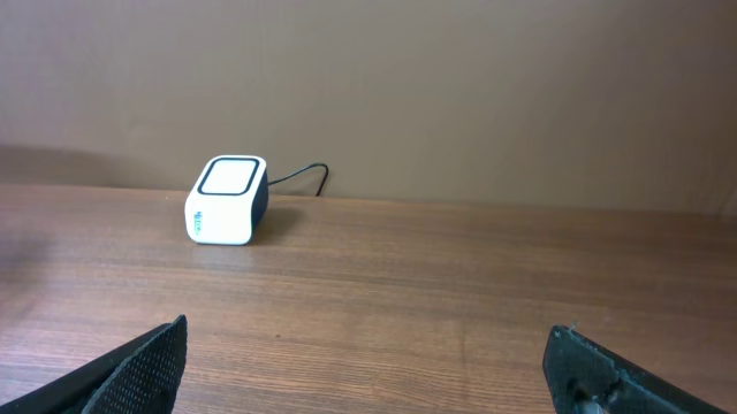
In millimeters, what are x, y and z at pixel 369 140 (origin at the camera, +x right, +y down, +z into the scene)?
(6, -103, 596)

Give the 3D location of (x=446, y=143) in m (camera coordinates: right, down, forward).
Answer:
(0.127, -0.098, 0.585)

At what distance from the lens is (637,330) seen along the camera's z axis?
1.164 feet

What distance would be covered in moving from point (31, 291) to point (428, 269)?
1.448 ft

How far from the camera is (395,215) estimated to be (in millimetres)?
575

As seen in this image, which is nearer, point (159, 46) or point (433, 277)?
point (433, 277)

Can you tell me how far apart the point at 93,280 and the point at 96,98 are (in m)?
0.353

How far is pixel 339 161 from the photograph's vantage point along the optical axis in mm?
617

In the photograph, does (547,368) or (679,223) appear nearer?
(547,368)

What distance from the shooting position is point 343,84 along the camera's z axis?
22.16 inches

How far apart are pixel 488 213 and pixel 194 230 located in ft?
1.406

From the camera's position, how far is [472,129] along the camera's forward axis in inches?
22.47

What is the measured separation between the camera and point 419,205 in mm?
610

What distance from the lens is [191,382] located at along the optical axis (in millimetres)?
300

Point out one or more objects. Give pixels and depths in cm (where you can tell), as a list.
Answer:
- scanner (228, 199): 47.9 cm
- thin cable (326, 171)

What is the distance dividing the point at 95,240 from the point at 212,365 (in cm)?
31.4

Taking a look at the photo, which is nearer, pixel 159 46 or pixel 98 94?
pixel 159 46

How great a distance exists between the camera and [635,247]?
0.493 m
